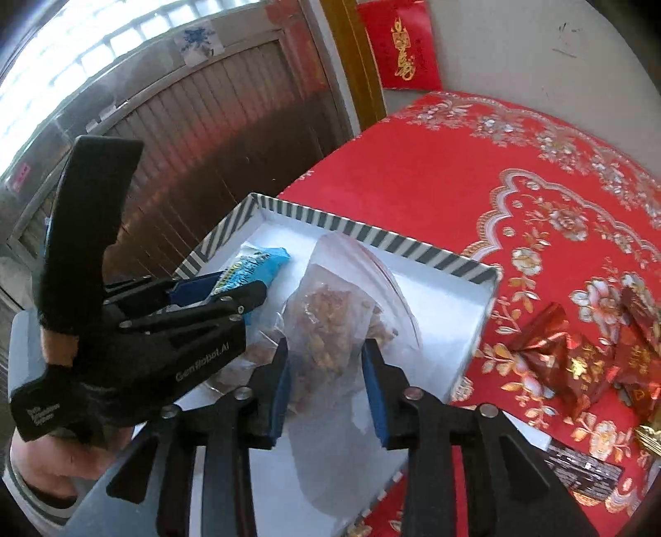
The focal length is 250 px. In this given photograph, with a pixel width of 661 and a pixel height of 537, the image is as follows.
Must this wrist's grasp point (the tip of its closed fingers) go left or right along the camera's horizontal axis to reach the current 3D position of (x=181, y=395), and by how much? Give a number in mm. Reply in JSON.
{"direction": "left", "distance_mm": 58}

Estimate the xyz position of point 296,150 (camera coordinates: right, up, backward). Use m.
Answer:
(-0.070, 0.284, -0.513)

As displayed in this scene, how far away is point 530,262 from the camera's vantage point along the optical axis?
0.489 feet

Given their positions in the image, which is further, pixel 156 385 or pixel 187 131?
pixel 187 131

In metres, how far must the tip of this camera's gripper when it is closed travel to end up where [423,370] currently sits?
0.057

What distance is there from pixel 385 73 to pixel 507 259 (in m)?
0.589

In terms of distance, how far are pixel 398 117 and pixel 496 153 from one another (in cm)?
18.1

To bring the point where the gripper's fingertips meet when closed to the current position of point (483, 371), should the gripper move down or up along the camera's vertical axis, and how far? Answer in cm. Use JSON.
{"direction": "down", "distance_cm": 1.8}

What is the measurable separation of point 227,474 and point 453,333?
0.140 meters

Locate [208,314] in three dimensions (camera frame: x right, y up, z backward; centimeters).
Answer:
(-6.0, -1.8, -11.7)

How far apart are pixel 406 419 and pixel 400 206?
0.628 ft

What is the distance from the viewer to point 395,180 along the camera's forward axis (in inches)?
9.63

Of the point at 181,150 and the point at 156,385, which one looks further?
the point at 181,150

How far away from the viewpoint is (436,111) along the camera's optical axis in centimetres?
33.4

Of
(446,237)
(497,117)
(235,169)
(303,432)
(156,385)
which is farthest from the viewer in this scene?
(235,169)

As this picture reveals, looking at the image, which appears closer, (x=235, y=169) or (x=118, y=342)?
(x=118, y=342)

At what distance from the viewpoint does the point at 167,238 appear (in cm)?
39.1

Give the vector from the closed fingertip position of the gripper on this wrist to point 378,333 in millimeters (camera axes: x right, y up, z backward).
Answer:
(26, 8, -1)

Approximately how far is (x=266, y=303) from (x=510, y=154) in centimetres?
32.5

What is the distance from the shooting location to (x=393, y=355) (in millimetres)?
137

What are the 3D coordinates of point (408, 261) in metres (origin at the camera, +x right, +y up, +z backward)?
(0.052, 0.011, -0.157)

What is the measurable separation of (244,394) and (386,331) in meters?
0.083

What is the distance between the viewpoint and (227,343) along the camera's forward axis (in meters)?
0.104

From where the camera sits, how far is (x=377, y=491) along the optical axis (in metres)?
0.100

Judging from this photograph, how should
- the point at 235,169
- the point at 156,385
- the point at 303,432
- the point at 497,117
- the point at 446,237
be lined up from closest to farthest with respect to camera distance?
the point at 156,385, the point at 303,432, the point at 446,237, the point at 497,117, the point at 235,169

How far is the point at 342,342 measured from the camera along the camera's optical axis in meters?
0.120

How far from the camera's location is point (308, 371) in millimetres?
119
